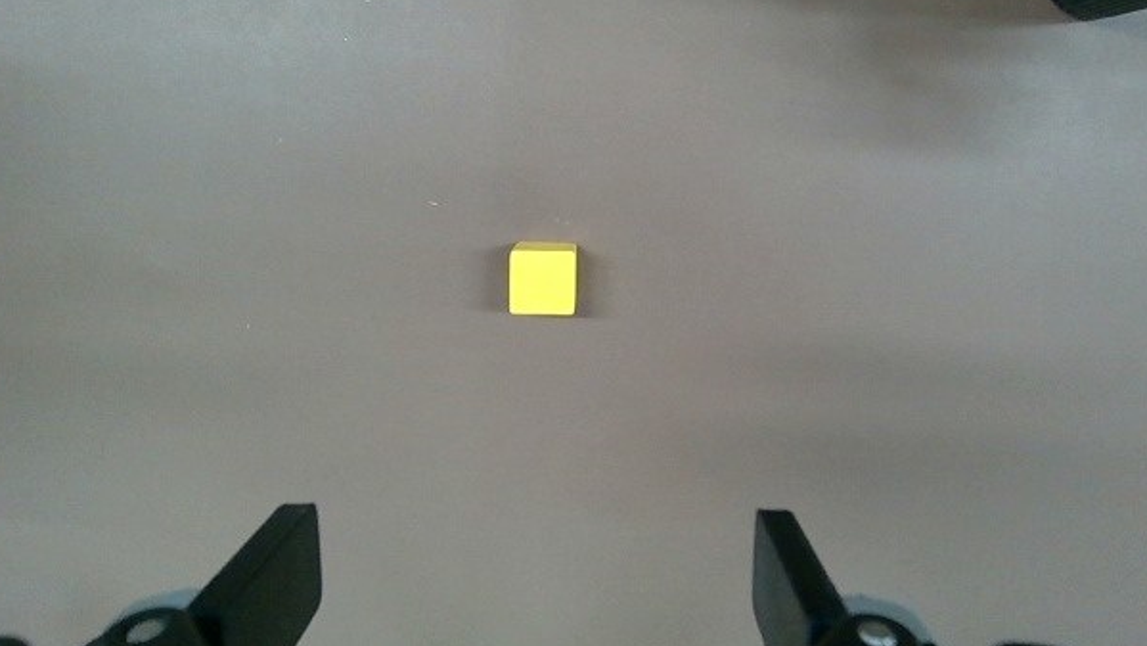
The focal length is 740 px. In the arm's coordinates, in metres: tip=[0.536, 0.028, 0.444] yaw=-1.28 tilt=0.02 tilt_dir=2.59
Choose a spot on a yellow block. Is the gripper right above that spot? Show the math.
Yellow block: pixel (542, 278)
Spot straight below the gripper: (580, 261)
Offset right in the picture ≈ -0.028 m
Offset up in the picture ≈ -0.005 m
Picture right, in the arm's axes = (cos(yaw), sin(yaw)) = (cos(-1.28), sin(-1.28)) = (0.287, -0.958)
Picture up, in the arm's axes = (-sin(yaw), cos(yaw)) = (0.958, 0.287)
Move = offset right * picture right + offset up * picture up = -0.028 * (0.287, -0.958) + (-0.005) * (0.958, 0.287) = (-0.013, 0.025) m
New position = tip + move = (0.536, 0.028) + (-0.013, 0.025) = (0.523, 0.053) m
Length of the move = sqrt((-0.013)^2 + 0.025^2) = 0.028 m
Lined up (within 0.02 m)? 0.028 >= 0.02, so no
